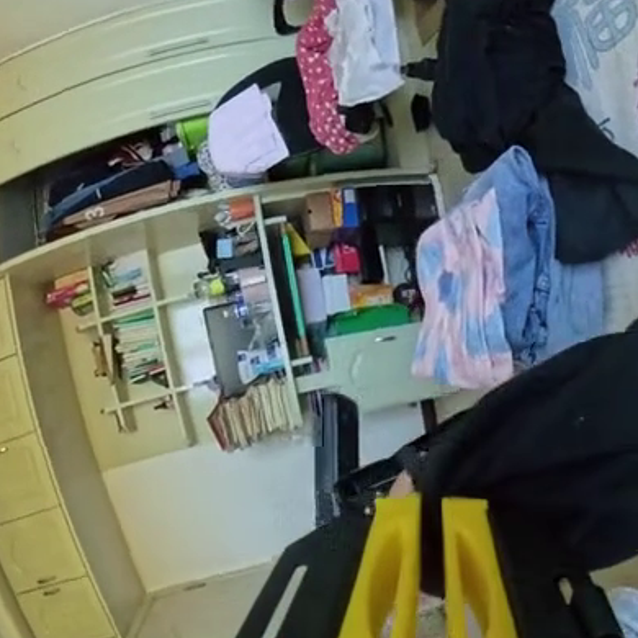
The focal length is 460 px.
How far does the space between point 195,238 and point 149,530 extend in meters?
1.630

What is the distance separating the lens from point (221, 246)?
237.5 centimetres

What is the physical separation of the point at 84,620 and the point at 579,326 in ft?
8.693

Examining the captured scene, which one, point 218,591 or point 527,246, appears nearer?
point 527,246

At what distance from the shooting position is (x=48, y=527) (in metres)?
2.018

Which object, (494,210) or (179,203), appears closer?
(494,210)

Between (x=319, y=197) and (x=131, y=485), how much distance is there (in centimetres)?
181.0

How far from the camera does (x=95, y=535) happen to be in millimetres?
2198

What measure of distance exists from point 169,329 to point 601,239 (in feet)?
7.768

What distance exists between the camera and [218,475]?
2.508 m

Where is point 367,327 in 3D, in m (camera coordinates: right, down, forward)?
(0.220, 0.039, 2.203)

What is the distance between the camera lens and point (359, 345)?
2.137 metres

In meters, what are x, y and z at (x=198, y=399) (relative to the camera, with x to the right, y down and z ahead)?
(-0.659, 0.403, 2.531)

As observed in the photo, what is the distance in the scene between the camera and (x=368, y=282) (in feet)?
7.908

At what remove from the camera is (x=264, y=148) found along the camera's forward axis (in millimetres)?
1650

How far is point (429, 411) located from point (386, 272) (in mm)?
812

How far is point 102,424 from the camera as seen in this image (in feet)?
8.277

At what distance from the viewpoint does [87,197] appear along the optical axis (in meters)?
2.169

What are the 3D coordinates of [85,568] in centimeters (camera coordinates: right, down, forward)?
(-125.3, 110.8, 201.7)

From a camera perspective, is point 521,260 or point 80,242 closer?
point 521,260

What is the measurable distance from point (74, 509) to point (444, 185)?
2.306 m
